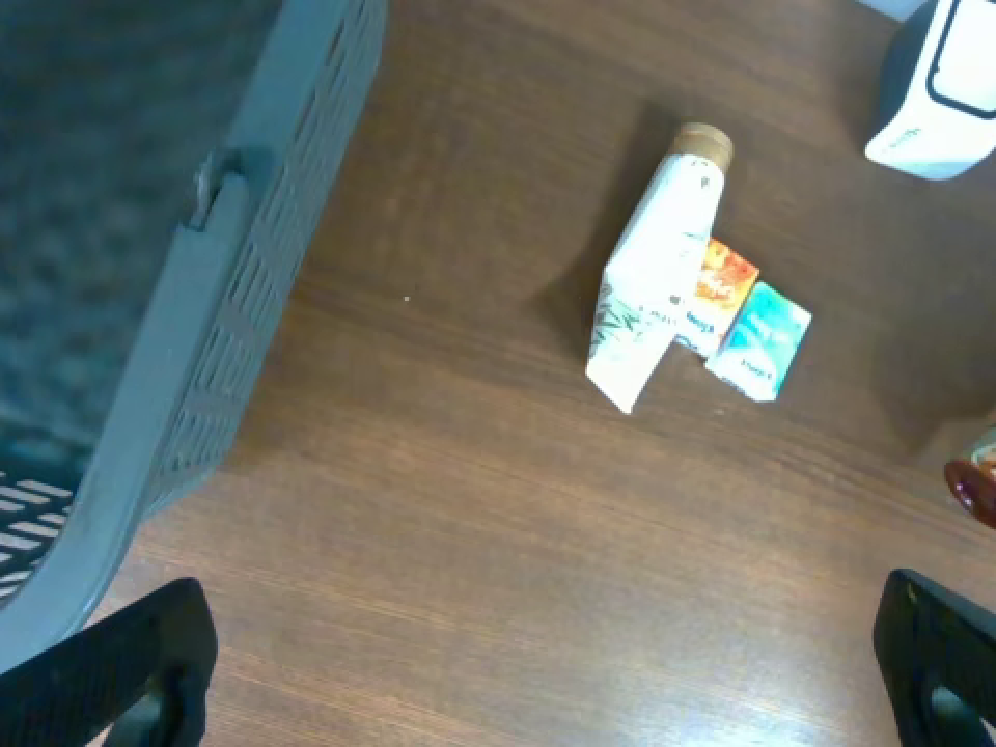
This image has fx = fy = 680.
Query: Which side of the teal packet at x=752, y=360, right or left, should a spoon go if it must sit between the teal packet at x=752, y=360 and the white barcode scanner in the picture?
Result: right
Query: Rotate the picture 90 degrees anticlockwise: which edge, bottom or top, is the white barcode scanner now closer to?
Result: top
